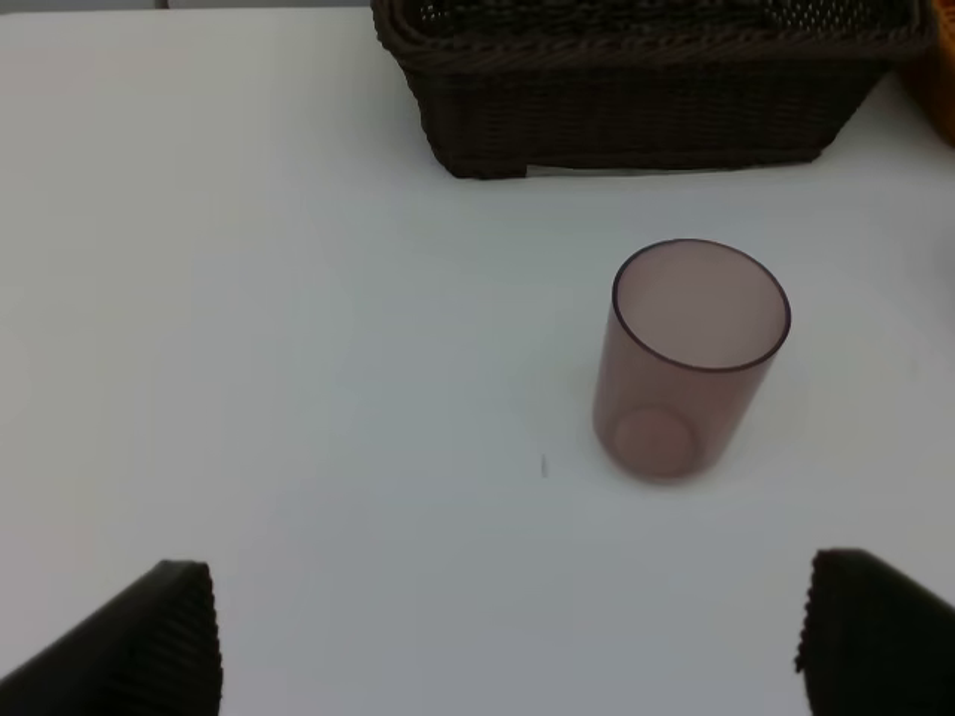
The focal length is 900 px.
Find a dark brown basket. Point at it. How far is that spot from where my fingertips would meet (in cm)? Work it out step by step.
Where the fingertips would meet: pixel (509, 584), depth ≈ 12.4 cm
Dark brown basket: pixel (627, 105), depth ≈ 48.8 cm
Forward = object depth − fingertip depth = 48.8 − 12.4 = 36.4 cm
Right of the fingertips ≈ 7.3 cm
Down from the fingertips ≈ -16.9 cm
Straight-line distance = √(forward² + right² + down²) = √(36.4² + 7.3² + (-16.9)²) = 40.8 cm
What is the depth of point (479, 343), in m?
0.46
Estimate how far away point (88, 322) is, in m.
0.45
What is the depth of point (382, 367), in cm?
44.4
